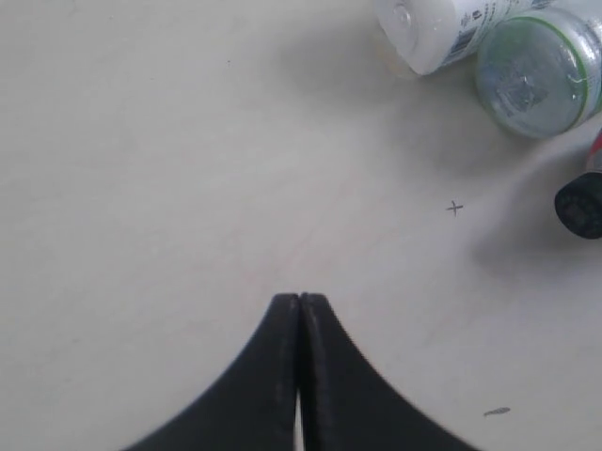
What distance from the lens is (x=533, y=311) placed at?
24.7 centimetres

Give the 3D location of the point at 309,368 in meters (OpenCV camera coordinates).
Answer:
(0.002, 0.031, 0.087)

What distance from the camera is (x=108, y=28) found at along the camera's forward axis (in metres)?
0.285

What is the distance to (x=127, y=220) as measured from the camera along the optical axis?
0.245m

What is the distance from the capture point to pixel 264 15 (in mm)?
299

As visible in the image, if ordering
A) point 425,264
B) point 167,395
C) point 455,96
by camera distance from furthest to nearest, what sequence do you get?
1. point 455,96
2. point 425,264
3. point 167,395

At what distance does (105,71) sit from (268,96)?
0.316 feet

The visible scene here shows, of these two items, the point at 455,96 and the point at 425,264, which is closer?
the point at 425,264

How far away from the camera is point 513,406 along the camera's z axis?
230 mm

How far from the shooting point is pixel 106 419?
0.697 ft

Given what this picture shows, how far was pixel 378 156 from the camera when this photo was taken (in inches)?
10.67

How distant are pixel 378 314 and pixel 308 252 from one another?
4.8 centimetres

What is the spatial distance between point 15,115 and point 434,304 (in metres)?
0.251

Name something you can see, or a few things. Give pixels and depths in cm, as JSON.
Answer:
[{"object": "black cap", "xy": [579, 207], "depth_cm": 22.9}, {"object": "white bottle", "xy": [429, 34], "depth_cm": 25.3}, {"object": "green-lime bottle", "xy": [536, 71], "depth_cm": 24.4}]

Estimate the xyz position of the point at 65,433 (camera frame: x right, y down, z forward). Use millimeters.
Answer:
(-104, 102, 209)

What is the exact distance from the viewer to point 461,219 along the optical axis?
0.859 ft

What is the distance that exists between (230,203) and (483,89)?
166mm
